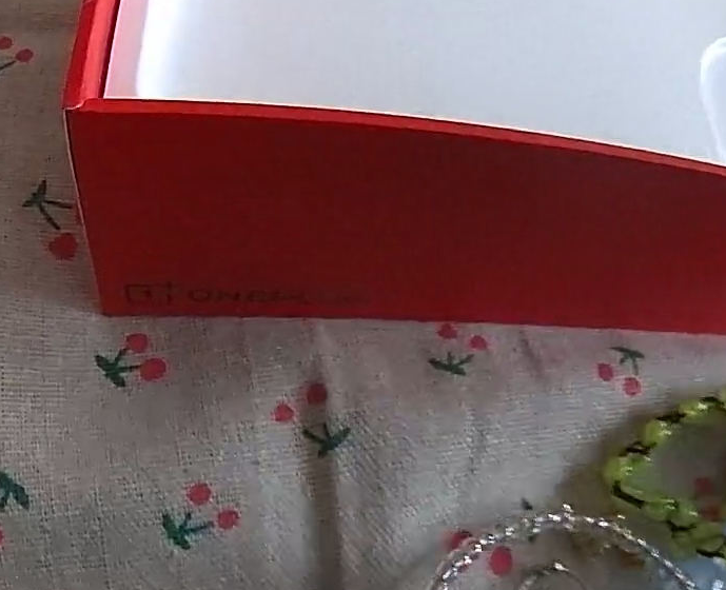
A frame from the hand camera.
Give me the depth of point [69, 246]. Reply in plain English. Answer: Maybe 135 millimeters.
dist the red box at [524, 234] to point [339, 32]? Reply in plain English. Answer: It comes to 46 millimeters.
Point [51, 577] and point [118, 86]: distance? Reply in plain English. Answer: That's roughly 75 millimeters.
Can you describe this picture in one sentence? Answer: A red box with a white interior sits on a pale cloth printed with red cherries, with a silvery beaded loop and a green-and-black braided loop near the lower right.
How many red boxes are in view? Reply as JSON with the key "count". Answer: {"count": 1}
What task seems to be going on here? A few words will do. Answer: Perhaps putting jewelry in a box
